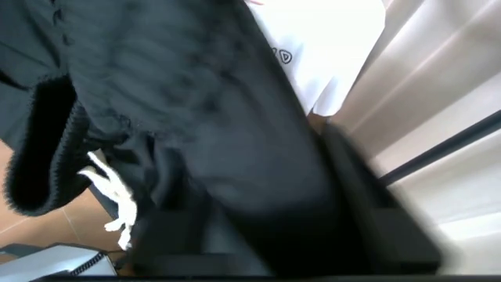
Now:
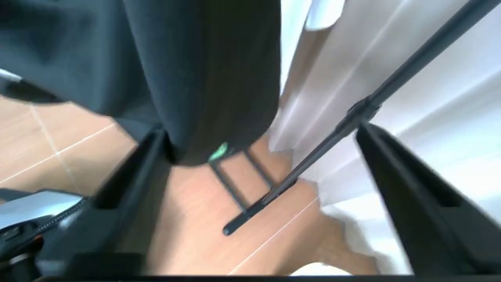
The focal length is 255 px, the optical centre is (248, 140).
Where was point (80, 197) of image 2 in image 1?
[95, 251]
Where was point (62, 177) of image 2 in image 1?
[62, 227]
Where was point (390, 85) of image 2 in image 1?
[389, 179]
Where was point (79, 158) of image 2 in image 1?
[80, 207]
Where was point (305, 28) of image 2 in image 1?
[311, 112]
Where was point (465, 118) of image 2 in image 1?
[434, 187]
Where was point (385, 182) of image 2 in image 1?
on the gripper
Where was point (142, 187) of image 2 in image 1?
on the gripper
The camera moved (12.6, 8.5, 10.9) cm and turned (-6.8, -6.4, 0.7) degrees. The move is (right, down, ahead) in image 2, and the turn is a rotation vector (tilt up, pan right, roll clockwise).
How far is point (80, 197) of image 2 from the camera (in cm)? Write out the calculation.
In image 1: (95, 251)
Lens distortion: small
Without the rotation = (95, 251) rotated by (6.8, 6.4, -0.7) degrees = (138, 213)
Shift in x = 138 − 80 = 58 px
Pixels from centre = 138 − 248 = -110 px
Depth = (focal length × move right − pixels from centre × move ahead) / shift = (255 × 12.6 − (-110) × 10.9) / 58 = (3213 − (-1199)) / 58 = 4412 / 58 = 76.1 cm
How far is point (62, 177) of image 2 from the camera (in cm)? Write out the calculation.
In image 1: (62, 227)
Lens distortion: small
Without the rotation = (62, 227) rotated by (6.8, 6.4, -0.7) degrees = (108, 192)
Shift in x = 108 − 62 = 46 px
Pixels from centre = 108 − 248 = -140 px
Depth = (focal length × move right − pixels from centre × move ahead) / shift = (255 × 12.6 − (-140) × 10.9) / 46 = (3213 − (-1526)) / 46 = 4739 / 46 = 103.0 cm
